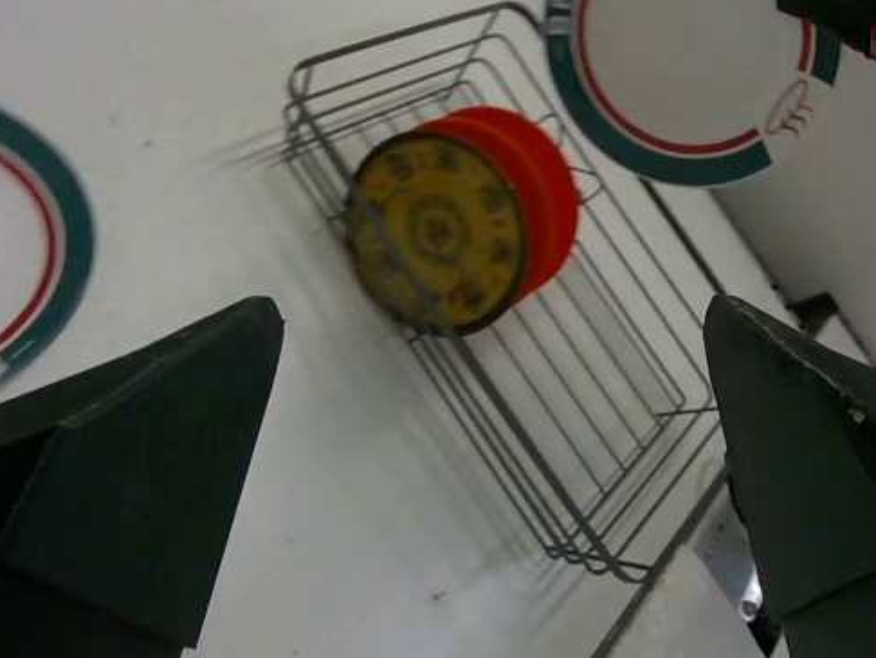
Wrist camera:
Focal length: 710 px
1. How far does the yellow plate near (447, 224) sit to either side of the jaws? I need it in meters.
From here, 0.042 meters to the left.
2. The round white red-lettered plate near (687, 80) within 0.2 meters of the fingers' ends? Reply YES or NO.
NO
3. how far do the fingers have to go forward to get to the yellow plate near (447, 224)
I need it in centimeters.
About 24.1 centimeters along the axis.
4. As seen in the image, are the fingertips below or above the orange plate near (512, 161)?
In the image, the fingertips are below the orange plate near (512, 161).
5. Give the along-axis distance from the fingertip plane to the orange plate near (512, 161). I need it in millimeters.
259 millimeters more.
